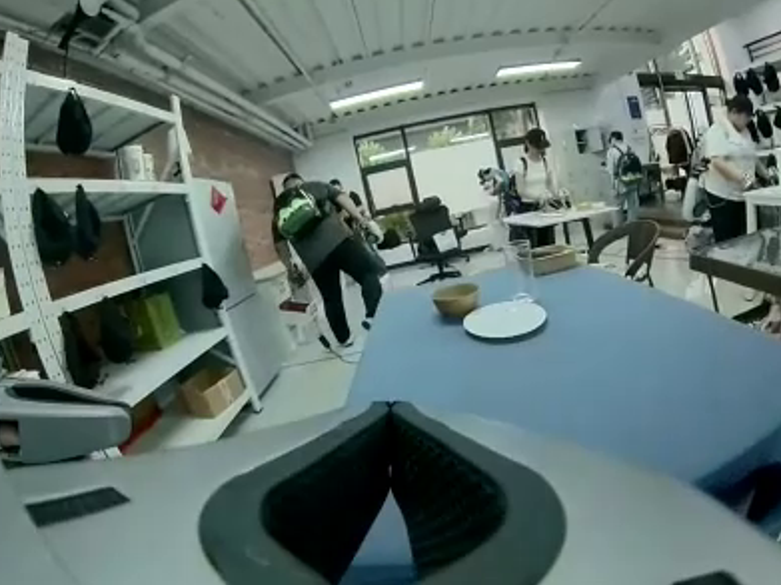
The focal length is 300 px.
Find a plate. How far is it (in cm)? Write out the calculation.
Position in the image: (498, 322)
Edge pixels: (464, 325), (545, 317)
Span in pixels = sqrt((545 - 464)^2 + (325 - 317)^2) = 81 px
Actual span ≈ 15.4 cm
Distance = focal length * actual span / span in pixels = 300 * 15.4 / 81 = 57.0 cm
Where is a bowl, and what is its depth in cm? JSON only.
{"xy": [454, 302], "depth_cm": 62.3}
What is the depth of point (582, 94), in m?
4.54
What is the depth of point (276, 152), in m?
4.50
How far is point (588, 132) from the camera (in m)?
4.40
